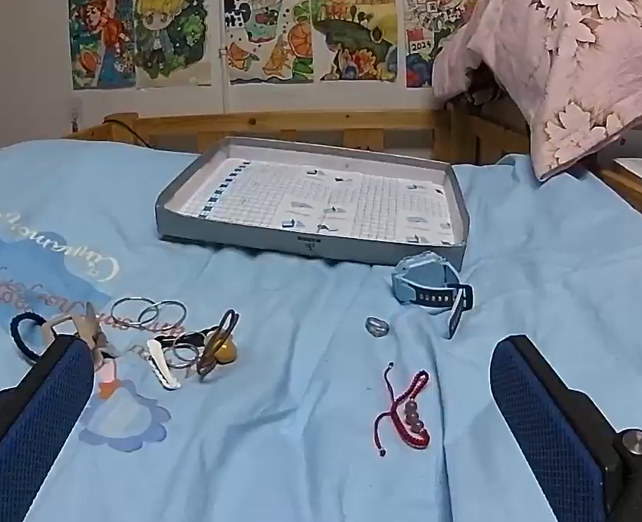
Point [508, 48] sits 72.5 centimetres from the camera.
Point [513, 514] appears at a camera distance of 20.0 centimetres.
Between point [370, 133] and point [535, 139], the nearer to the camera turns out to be point [535, 139].
